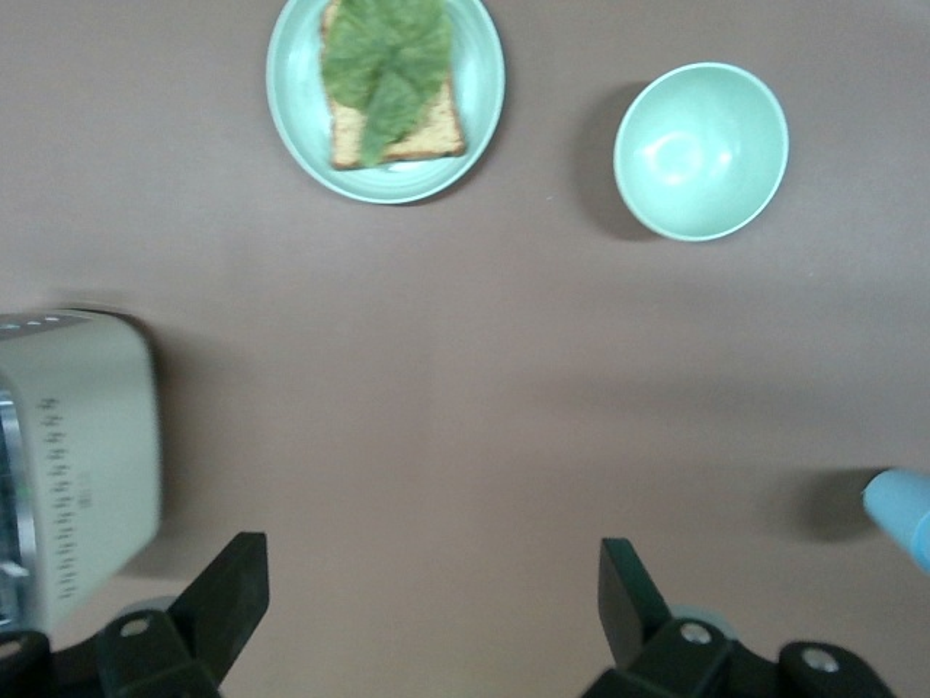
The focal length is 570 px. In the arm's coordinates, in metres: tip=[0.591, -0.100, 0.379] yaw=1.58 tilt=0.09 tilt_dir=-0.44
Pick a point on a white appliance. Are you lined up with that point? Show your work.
White appliance: pixel (79, 410)
Going straight down, the gripper lands at: (475, 351)
Offset right in the picture ≈ -0.310 m
Offset up in the picture ≈ -0.022 m
Picture right, in the arm's axes = (cos(yaw), sin(yaw)) = (cos(1.58), sin(1.58)) = (-0.009, 1.000)
Picture up, in the arm's axes = (-sin(yaw), cos(yaw)) = (-1.000, -0.009)
Move = offset right · picture right + offset up · picture up = -0.310 · (-0.009, 1.000) + (-0.022) · (-1.000, -0.009) = (0.025, -0.310) m
New position = tip + move = (0.591, -0.100) + (0.025, -0.310) = (0.616, -0.410) m
Distance to move = √(0.025² + (-0.310)²) = 0.311 m
Lined up (within 0.02 m)? 0.311 ≥ 0.02, so no
